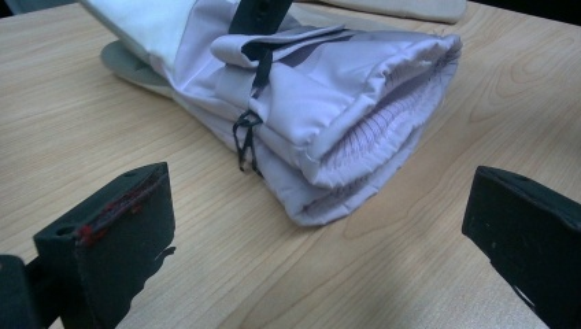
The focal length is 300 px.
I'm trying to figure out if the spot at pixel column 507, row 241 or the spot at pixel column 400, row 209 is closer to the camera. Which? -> spot at pixel column 507, row 241
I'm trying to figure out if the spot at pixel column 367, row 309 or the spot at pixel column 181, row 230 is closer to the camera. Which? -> spot at pixel column 367, row 309
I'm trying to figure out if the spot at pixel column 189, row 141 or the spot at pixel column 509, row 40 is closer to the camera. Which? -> spot at pixel column 189, row 141
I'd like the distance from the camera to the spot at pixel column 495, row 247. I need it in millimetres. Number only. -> 77
